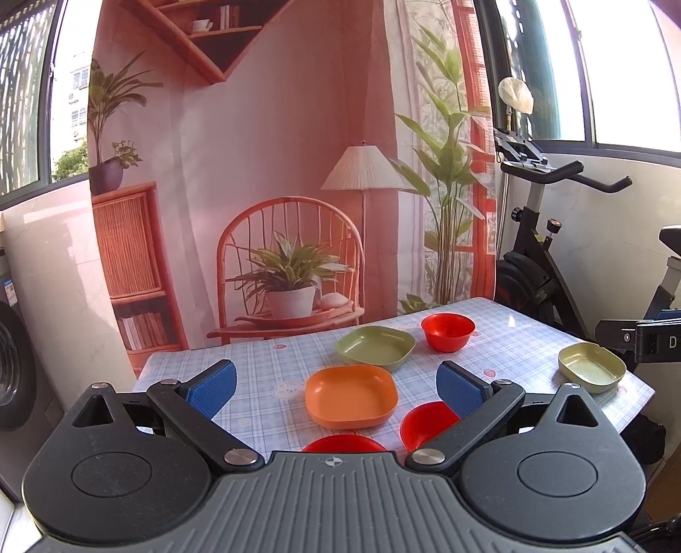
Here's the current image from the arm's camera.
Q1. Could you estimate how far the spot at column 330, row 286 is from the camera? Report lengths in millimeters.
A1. 910 mm.

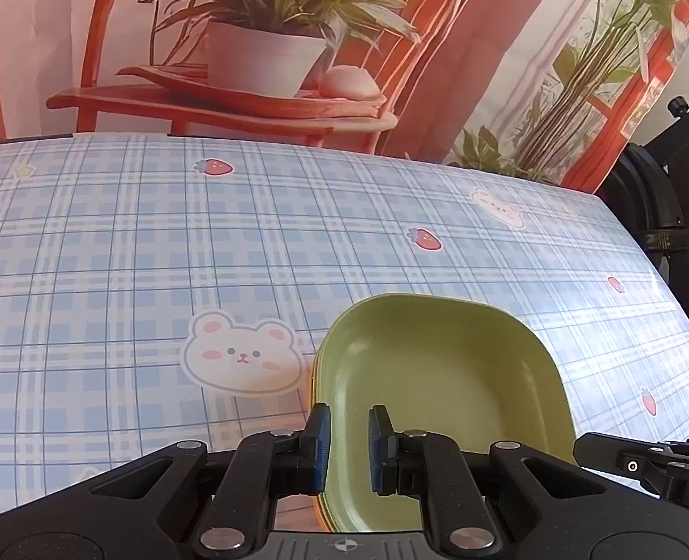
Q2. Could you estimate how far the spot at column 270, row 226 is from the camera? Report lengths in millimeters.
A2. 300 mm.

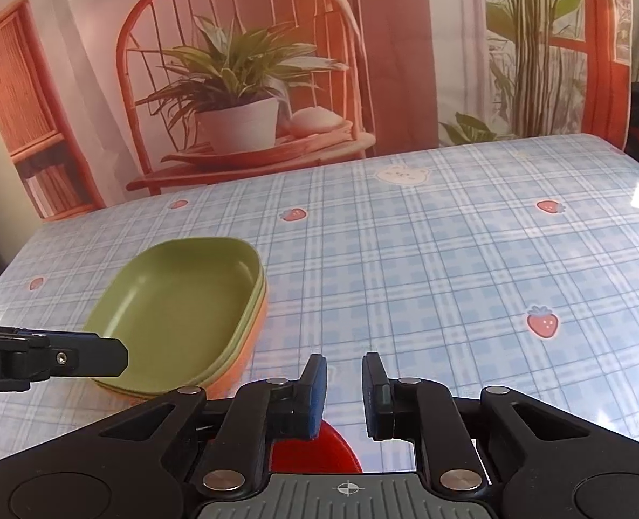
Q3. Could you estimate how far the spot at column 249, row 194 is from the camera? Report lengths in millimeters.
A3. 495 mm.

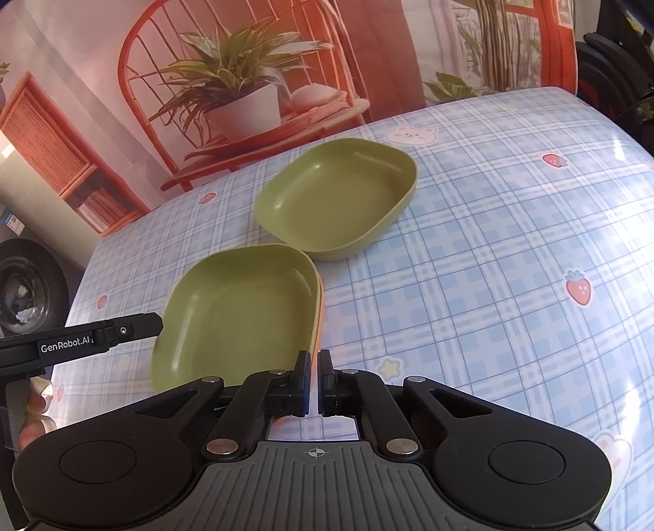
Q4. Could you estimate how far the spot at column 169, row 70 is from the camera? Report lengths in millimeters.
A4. 386 mm.

